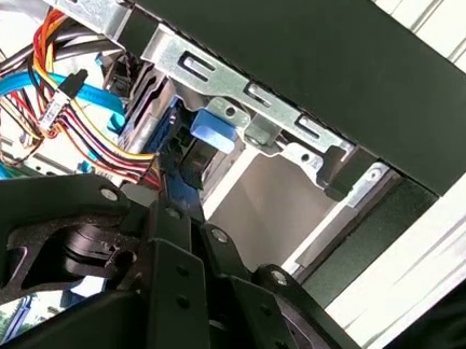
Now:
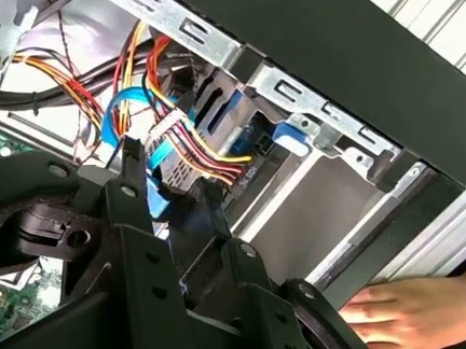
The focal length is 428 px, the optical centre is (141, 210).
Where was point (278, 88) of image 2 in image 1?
[184, 63]
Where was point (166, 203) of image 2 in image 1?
hidden
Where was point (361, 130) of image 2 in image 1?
[299, 120]
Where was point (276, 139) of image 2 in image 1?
[194, 131]
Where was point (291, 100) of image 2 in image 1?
[203, 79]
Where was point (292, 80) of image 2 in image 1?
[201, 52]
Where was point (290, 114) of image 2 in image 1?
[210, 99]
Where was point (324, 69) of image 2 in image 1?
[239, 37]
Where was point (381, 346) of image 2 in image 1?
out of view
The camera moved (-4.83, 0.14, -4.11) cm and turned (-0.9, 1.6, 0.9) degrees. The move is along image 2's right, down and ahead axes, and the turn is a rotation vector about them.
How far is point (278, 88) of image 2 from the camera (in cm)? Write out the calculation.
Same point in image 1: (184, 63)
Lens distortion: small
With the camera's turn undone = (184, 63) rotated by (0.9, -1.6, -0.9) degrees = (170, 55)
Parallax in x = 170 - 278 = -108 px
Pixels from centre = 170 - 141 = 29 px
Depth = (focal length * move right - pixels from centre * move ahead) / parallax = (428 * (-4.83) - 29 * (-4.11)) / (-108) = (-2067.24 - (-119.19)) / (-108) = -1948.05 / (-108) = 18.0 cm
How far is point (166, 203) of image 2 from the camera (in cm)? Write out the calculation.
Same point in image 1: hidden, so can't triangulate
Depth by eye ~ 15.7 cm
